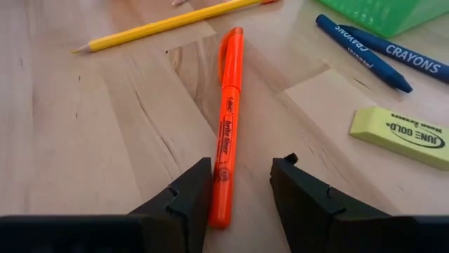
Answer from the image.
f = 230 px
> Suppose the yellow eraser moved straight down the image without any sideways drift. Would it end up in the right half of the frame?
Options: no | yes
yes
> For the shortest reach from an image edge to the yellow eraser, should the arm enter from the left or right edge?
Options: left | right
right
